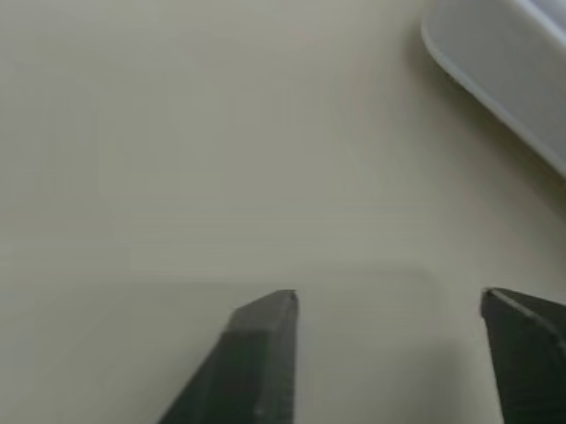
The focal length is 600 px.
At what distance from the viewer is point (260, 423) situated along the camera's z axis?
2.48 inches

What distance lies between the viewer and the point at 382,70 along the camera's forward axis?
0.139m

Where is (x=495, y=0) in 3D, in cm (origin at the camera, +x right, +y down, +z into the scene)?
(4.0, -3.9, 11.2)

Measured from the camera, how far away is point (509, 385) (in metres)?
0.083

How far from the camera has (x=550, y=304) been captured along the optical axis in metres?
0.085

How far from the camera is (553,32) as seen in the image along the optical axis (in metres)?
0.107

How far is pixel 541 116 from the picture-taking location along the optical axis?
11.9cm

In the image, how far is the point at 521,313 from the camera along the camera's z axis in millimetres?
80

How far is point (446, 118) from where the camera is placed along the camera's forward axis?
5.33 inches

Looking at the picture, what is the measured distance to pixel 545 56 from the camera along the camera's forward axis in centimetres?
11.0

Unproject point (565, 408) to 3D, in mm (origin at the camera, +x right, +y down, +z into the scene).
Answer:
(32, 22, 64)

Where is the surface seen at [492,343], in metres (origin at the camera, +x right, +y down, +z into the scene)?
(0.033, 0.021, 0.090)
